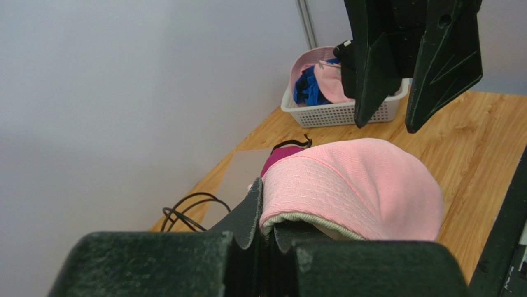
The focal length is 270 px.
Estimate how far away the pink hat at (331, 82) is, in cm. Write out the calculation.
Physical size ≈ 7.0 cm
Edge pixels: (319, 87), (341, 79)
Size in the image = sqrt((341 - 319)^2 + (87 - 79)^2) = 23 px
Distance from the camera = focal length * physical size / size in the image = 270 * 7.0 / 23 = 82.2 cm
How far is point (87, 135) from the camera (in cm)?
61.2
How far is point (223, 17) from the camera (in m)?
0.77
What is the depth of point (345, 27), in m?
0.92
